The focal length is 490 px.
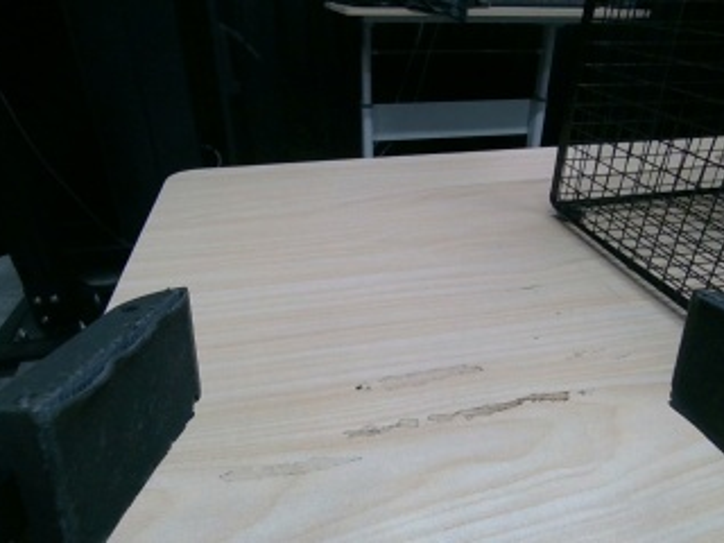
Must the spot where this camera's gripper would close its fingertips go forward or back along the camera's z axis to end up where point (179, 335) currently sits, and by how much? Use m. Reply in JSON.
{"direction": "back", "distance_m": 0.028}

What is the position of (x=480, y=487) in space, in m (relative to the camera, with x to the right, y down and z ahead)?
(0.042, 0.077, 0.172)

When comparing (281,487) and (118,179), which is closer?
(281,487)

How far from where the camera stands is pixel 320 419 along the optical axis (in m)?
0.21

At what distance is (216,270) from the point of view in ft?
1.05

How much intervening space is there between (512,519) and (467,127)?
1.75 m

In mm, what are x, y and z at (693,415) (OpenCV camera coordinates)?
(55, 24, 78)

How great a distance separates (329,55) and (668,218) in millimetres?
1650

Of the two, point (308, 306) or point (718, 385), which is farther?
point (308, 306)

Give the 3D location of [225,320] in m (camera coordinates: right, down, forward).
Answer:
(-0.074, 0.026, 0.272)

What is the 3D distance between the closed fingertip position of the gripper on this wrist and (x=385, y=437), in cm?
10.1

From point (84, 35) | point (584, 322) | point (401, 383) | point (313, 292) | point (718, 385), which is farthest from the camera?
point (84, 35)

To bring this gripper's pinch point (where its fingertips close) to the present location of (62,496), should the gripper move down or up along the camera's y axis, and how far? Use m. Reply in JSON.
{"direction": "down", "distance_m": 0.018}

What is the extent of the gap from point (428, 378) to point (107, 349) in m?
0.17

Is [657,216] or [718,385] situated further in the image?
[657,216]

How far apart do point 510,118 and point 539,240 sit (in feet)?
5.20

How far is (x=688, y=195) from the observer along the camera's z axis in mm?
402

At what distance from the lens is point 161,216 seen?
40.4 cm

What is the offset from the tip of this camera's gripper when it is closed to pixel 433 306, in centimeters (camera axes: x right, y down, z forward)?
(2.4, 1.2, 16.2)

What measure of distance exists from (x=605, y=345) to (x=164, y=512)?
206mm

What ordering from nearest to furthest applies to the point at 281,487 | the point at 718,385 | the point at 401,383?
the point at 718,385 < the point at 281,487 < the point at 401,383

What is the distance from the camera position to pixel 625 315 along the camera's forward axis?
259 mm

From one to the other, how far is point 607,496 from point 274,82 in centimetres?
182.9

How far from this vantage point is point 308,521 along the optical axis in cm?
16.5

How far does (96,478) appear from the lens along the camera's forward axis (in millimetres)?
64

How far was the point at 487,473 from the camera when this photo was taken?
177mm

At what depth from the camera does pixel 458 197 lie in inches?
16.28
